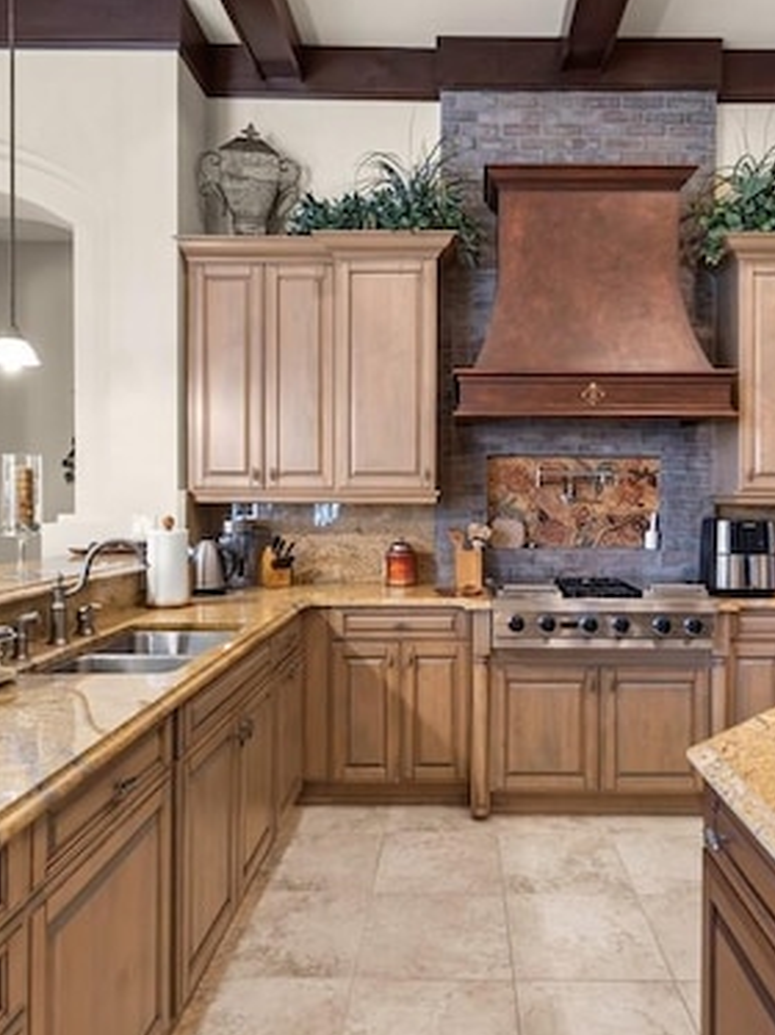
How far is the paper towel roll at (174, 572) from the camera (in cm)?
341.8
